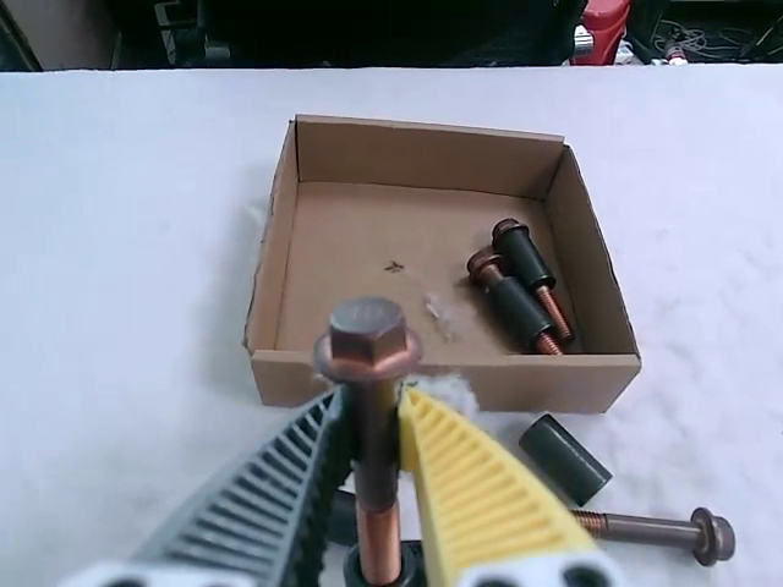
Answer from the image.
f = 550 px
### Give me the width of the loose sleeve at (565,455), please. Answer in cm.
Approx. 1.9 centimeters.

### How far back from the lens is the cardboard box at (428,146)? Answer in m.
Approx. 0.322 meters.

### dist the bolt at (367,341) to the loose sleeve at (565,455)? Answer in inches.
Approx. 5.8 inches.

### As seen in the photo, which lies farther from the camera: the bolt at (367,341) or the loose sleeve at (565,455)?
The loose sleeve.

